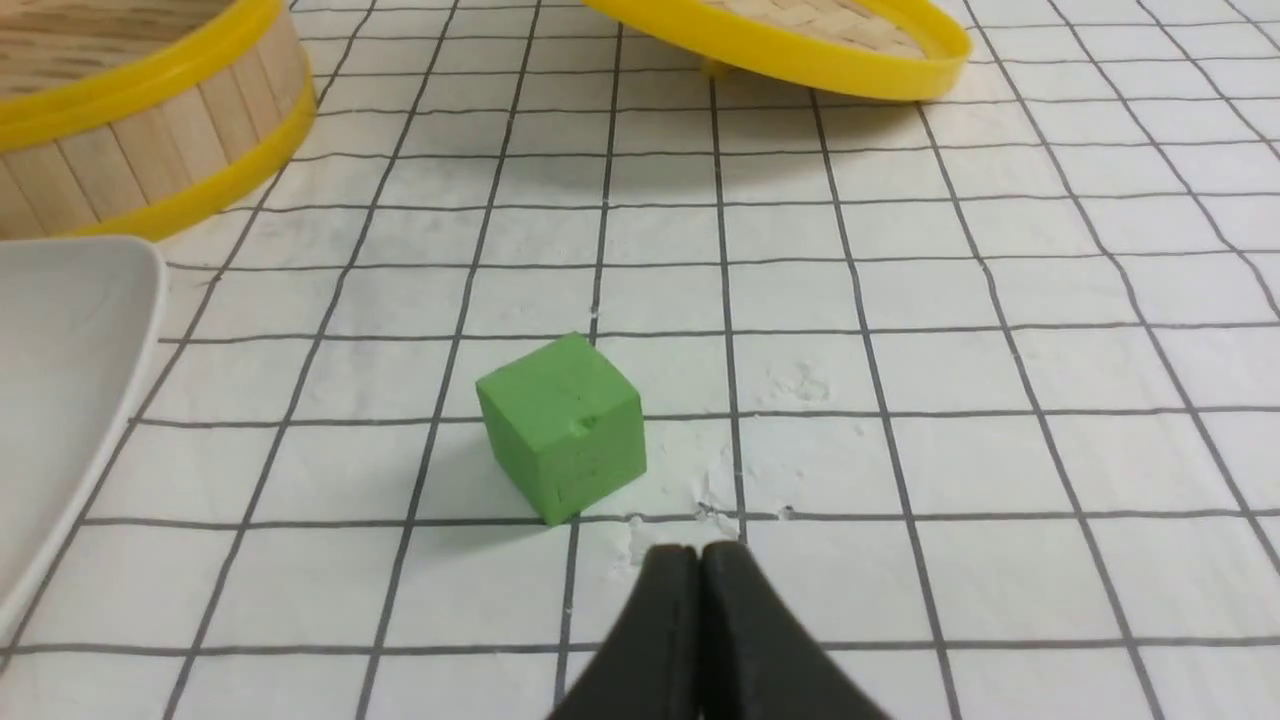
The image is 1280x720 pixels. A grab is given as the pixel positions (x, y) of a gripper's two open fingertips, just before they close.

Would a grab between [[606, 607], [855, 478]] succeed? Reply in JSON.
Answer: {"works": false, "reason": "misses"}

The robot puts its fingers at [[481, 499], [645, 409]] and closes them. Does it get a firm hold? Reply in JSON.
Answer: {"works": true}

